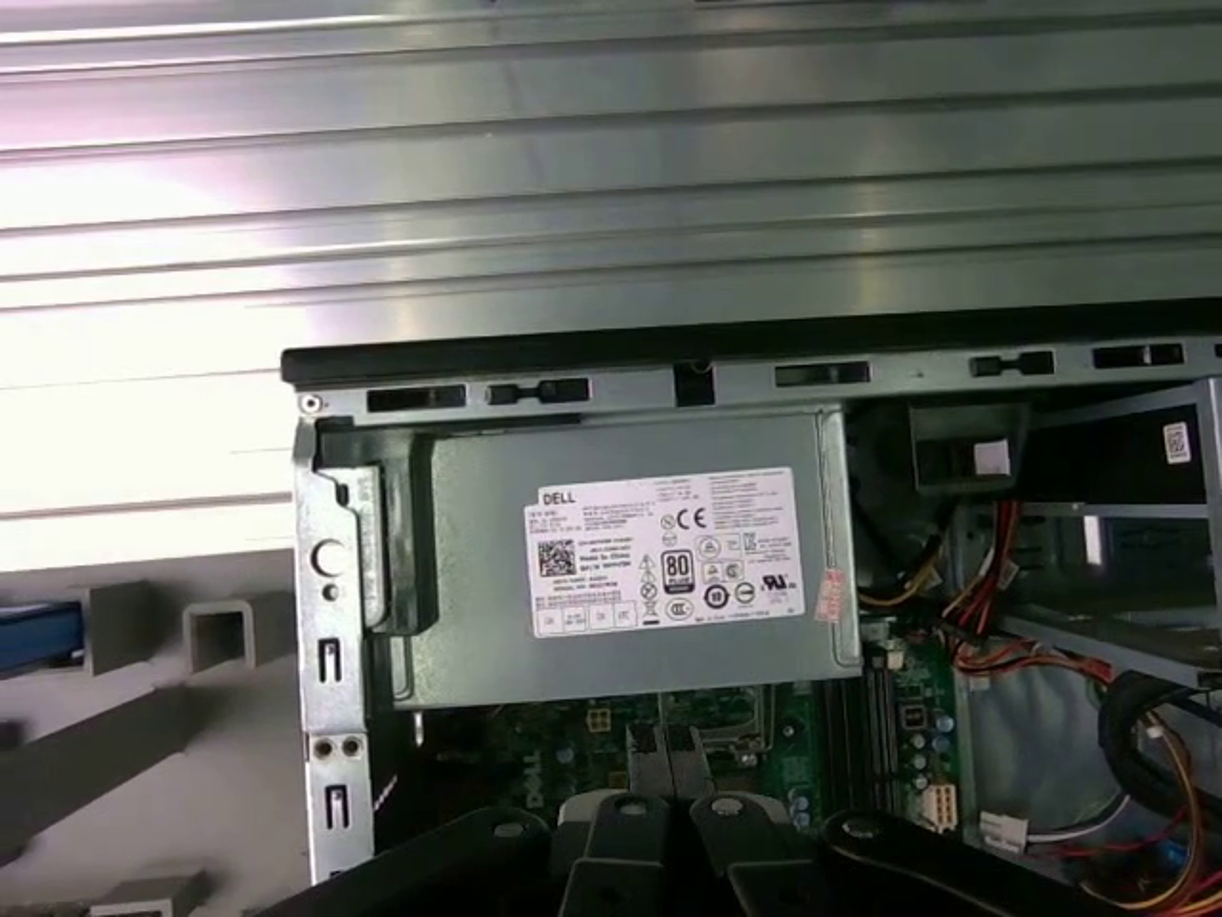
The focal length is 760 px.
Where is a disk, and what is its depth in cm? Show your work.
Location: (39, 637)
Opposite edges: (38, 606), (44, 665)
Apparent span = √((44 − 38)² + (665 − 606)²) = 59 px
Physical span ≈ 2.4 cm
Depth = focal length × physical span ÷ apparent span = 760 × 2.4 ÷ 59 = 30.9 cm
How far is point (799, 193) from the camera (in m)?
0.39
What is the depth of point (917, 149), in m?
0.39
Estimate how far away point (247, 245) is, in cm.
37.6
